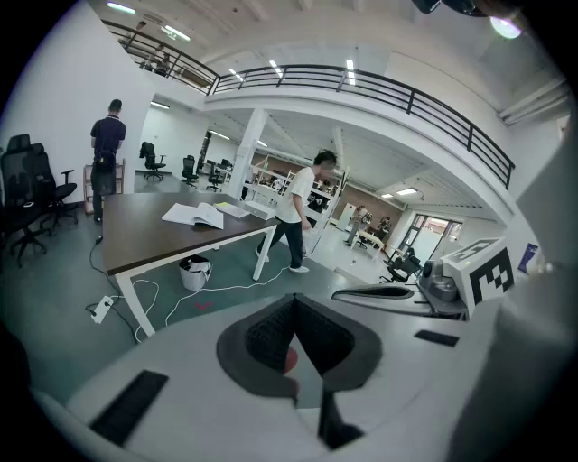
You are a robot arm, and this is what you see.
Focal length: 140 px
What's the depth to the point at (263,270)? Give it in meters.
Estimated at 1.745 m.
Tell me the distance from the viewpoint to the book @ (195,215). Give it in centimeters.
The book @ (195,215) sits about 68.9 cm away.
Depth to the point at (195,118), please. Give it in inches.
Roughly 140.7 in.
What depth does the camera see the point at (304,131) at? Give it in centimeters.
The depth is 350.1 cm.
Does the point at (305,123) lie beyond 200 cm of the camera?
Yes
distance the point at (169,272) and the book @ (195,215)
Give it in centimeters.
About 95.8 cm.
